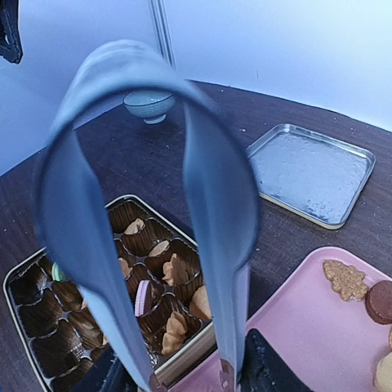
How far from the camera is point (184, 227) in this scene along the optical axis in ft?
1.111

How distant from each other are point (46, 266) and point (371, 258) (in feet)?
1.169

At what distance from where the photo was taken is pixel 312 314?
22.9 cm

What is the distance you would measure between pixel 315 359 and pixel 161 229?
19.7cm

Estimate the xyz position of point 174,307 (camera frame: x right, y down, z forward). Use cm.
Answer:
(-1.8, 9.5, 22.3)

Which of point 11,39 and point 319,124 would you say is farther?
point 319,124

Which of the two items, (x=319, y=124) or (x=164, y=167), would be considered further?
(x=319, y=124)

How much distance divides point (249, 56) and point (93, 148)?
422 millimetres

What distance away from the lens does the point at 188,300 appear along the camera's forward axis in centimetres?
23.1

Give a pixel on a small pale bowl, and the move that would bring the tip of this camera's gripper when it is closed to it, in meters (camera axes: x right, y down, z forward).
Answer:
[148, 104], offset (-0.088, -0.227, 0.410)

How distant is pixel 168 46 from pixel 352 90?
54.3cm

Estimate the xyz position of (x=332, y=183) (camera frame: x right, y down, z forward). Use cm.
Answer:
(19.0, -1.7, 35.6)

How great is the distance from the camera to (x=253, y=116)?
53.6 cm

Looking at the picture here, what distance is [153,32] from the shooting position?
719 millimetres

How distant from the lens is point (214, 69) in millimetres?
698

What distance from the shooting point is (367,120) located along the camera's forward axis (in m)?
0.489

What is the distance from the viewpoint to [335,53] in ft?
1.503

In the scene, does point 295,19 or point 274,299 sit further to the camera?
point 295,19
